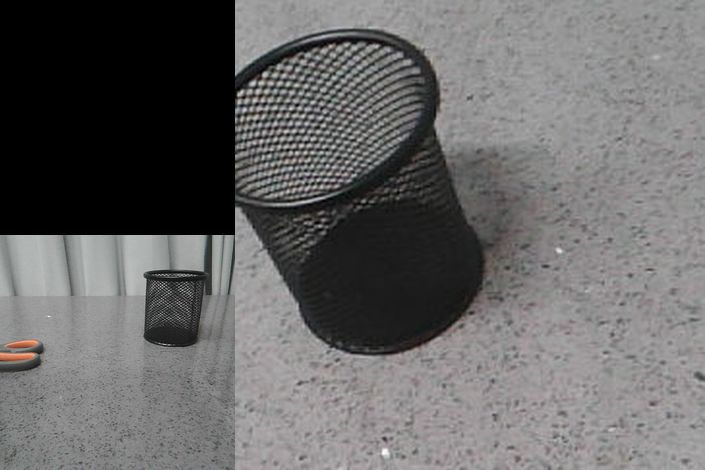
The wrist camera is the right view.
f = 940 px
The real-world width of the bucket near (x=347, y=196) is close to 7.4 centimetres.
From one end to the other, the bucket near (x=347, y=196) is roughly 12.5 centimetres.
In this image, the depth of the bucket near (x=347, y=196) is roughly 30.4 centimetres.
